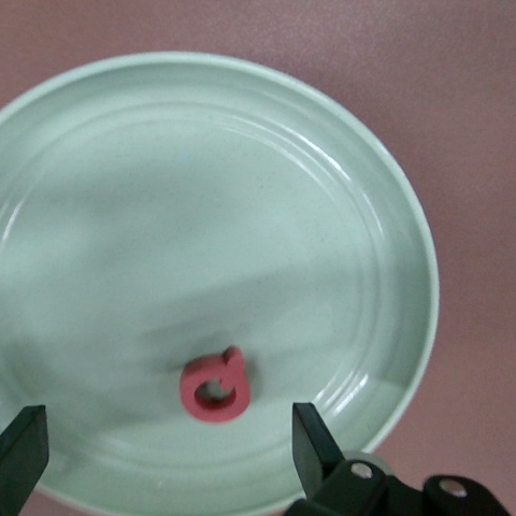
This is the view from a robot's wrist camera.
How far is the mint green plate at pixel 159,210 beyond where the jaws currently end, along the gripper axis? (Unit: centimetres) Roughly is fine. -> About 1 cm.
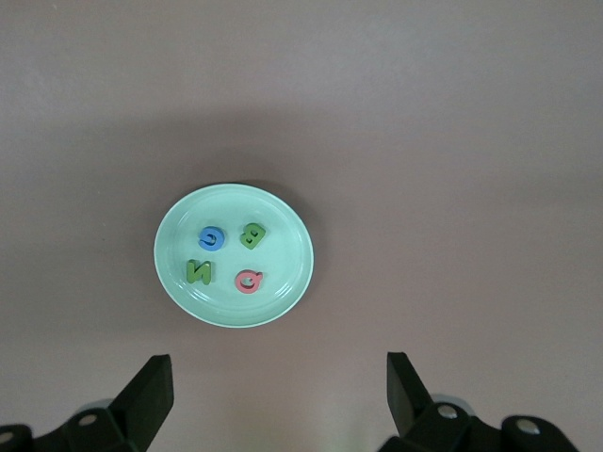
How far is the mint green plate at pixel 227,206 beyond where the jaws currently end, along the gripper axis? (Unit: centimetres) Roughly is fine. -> About 30 cm.
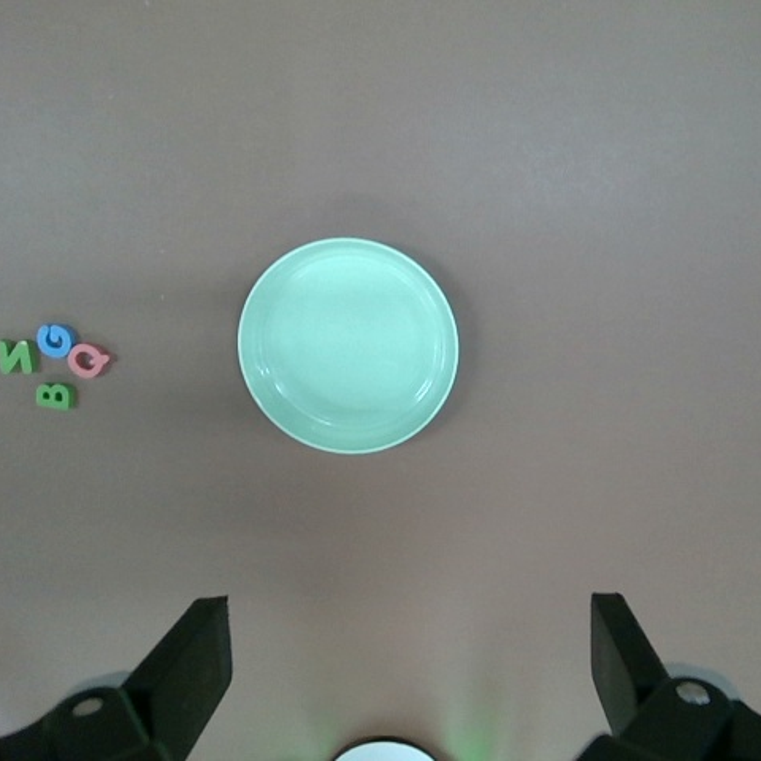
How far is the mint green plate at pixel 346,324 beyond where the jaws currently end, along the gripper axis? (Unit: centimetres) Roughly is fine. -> About 42 cm.
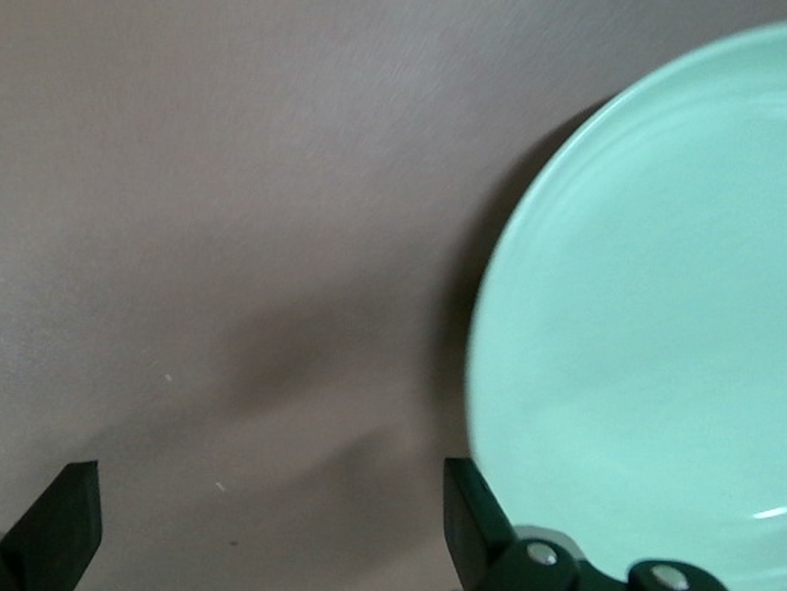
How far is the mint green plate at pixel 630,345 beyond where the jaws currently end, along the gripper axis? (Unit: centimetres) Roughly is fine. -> About 3 cm.
